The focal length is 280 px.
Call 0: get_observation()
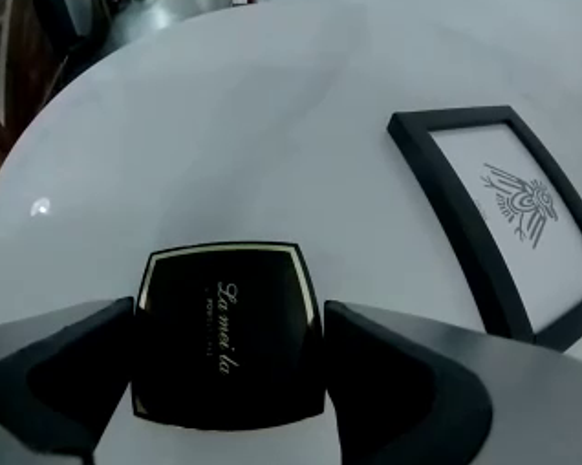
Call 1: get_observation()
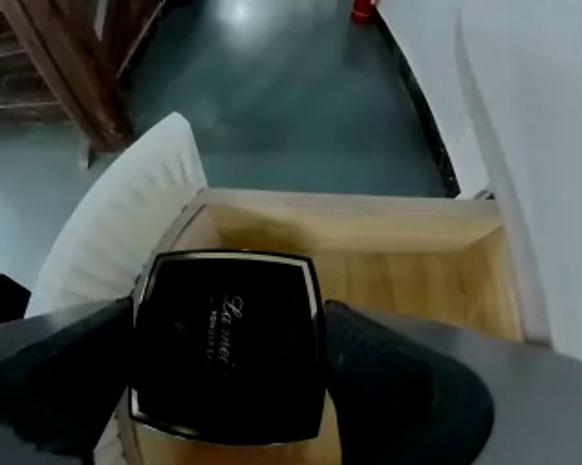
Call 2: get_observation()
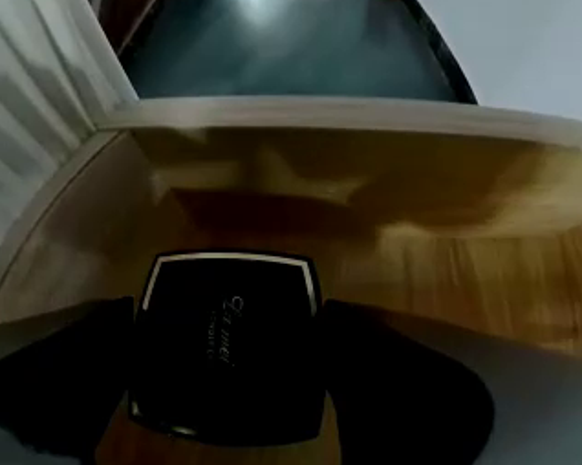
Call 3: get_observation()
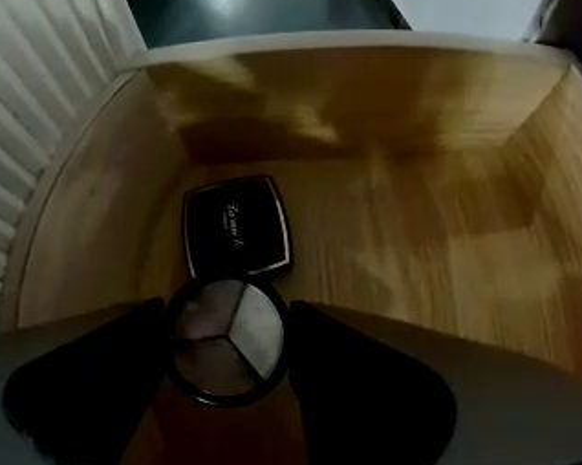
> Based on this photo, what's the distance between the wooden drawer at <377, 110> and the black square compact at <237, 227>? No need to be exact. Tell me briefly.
0.11 m or so.
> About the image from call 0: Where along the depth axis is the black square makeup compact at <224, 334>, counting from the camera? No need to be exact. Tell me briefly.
0.10 m from the camera.
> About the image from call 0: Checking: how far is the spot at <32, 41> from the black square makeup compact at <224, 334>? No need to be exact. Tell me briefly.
That's roughly 1.86 m.
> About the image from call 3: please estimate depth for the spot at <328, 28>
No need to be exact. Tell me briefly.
Approximately 1.04 m.
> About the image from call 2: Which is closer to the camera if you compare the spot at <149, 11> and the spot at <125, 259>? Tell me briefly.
The spot at <125, 259> sits closer.
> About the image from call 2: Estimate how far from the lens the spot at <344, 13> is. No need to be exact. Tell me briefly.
Looks like 1.11 m.
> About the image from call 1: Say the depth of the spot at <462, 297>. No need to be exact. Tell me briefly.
I'd estimate 0.29 m.
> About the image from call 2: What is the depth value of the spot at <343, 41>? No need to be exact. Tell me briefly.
1.03 m from the camera.
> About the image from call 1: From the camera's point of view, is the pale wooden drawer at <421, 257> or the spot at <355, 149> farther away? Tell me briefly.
I'd go with the spot at <355, 149>.
